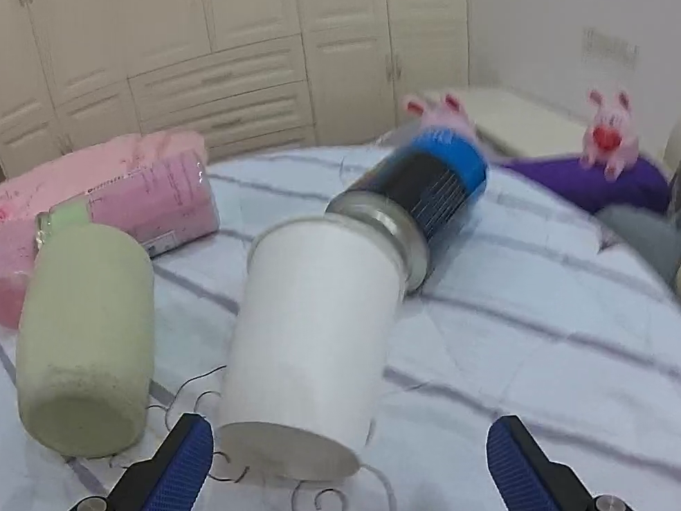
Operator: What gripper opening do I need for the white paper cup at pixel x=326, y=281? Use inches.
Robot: Approx. 2.3 in
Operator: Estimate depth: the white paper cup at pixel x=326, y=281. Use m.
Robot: Approx. 0.158 m
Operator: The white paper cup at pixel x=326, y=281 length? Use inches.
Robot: Approx. 4.1 in
